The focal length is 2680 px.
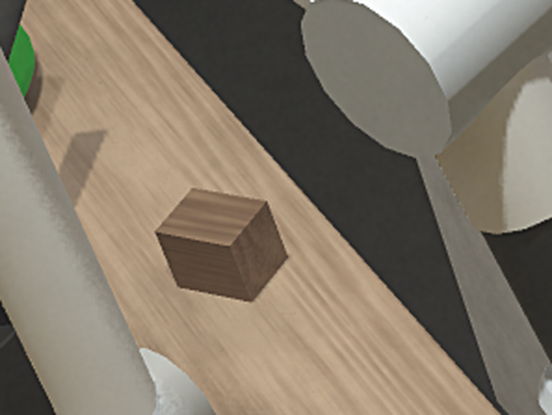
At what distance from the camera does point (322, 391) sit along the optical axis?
1.440 meters

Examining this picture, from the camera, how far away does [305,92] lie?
2.986 metres

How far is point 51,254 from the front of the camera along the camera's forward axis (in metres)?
1.206

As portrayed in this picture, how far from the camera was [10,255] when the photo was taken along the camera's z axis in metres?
1.202

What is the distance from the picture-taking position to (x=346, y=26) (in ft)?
2.759

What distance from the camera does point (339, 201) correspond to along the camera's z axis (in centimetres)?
281.1

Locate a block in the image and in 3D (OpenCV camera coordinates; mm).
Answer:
(222,244), at (-30, 21, 1496)
